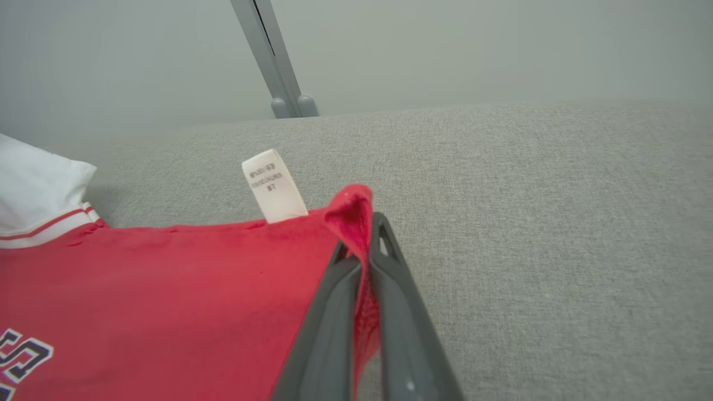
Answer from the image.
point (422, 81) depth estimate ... 22.9 in.
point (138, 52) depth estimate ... 23.7 in.
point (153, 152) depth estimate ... 12.7 in.
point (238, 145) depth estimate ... 11.8 in.
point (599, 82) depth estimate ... 21.1 in.
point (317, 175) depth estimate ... 9.3 in.
